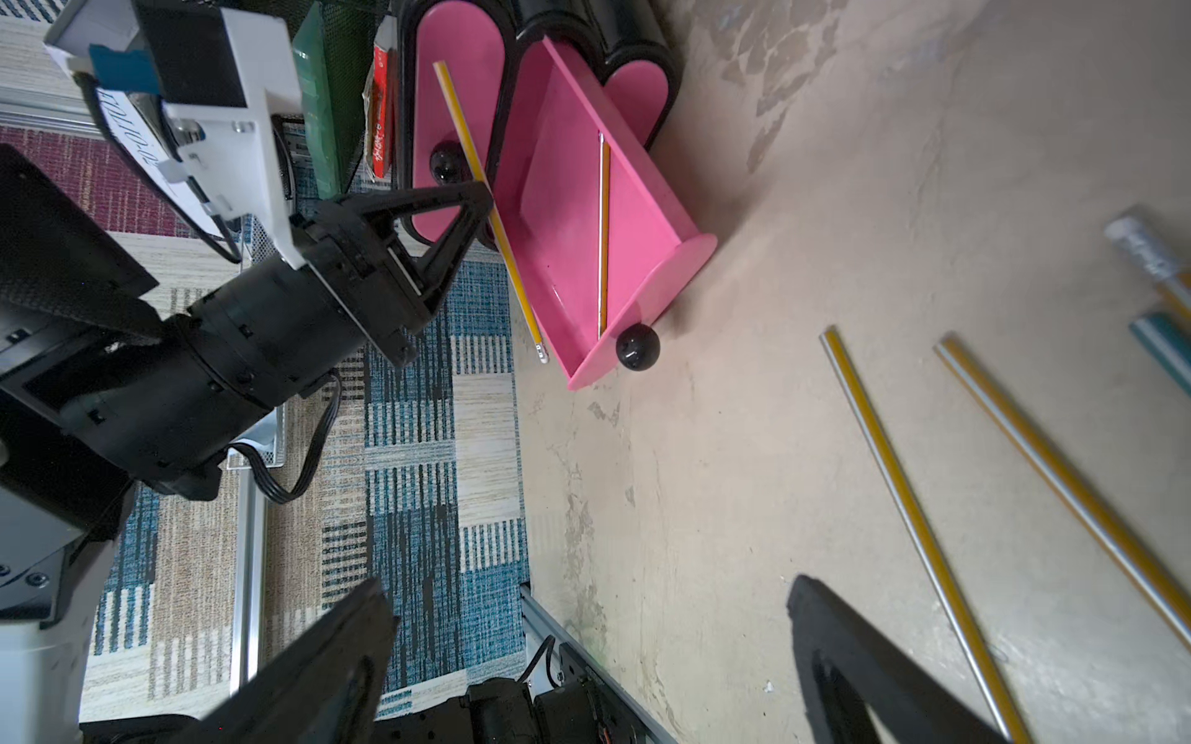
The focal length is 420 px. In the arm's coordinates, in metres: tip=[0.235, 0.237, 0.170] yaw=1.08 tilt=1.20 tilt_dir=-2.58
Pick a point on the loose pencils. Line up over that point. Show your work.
Loose pencils: at (917, 516)
Where the gripper would land: (971, 516)
Offset right in the picture ~ -0.017 m
Offset up in the picture ~ -0.004 m
Picture right, in the arm's axes = (cos(yaw), sin(yaw)) = (cos(1.08), sin(1.08)) = (0.471, 0.882)
Picture up, in the arm's axes = (-sin(yaw), cos(yaw)) = (-0.882, 0.471)
Move = offset right * picture right + offset up * picture up = -0.017 * (0.471, 0.882) + (-0.004) * (-0.882, 0.471) = (-0.004, -0.017) m
Target = tip + move = (0.235, 0.237) + (-0.004, -0.017) = (0.231, 0.220) m
Distance to move = sqrt((-0.004)**2 + (-0.017)**2) = 0.017 m
Lined up already (within 0.02 m)? 0.017 < 0.02, so yes
